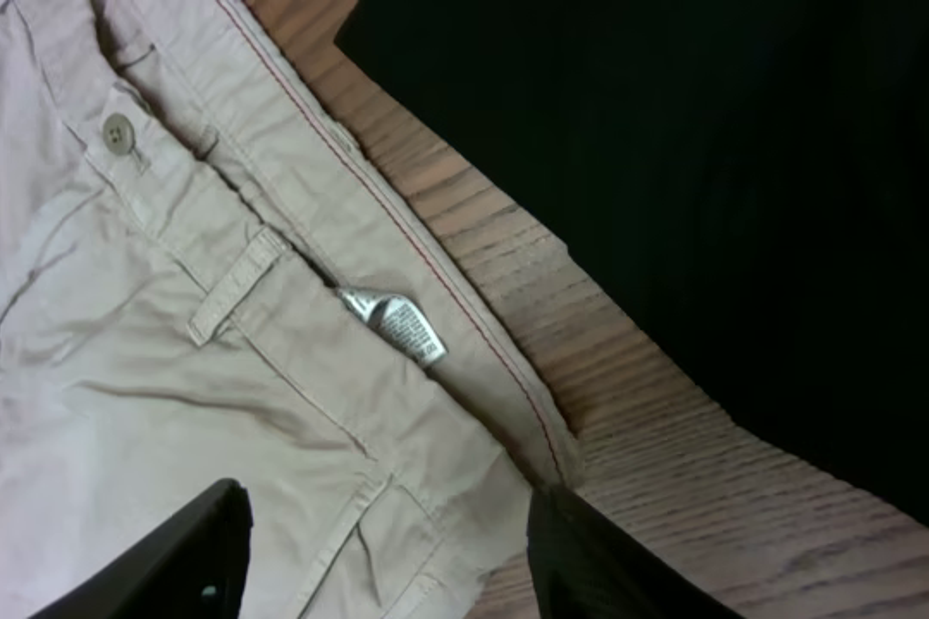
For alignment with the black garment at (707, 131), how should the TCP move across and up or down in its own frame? Move the gripper 8.7 cm right and 5.2 cm up.
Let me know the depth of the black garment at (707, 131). 15.1 cm.
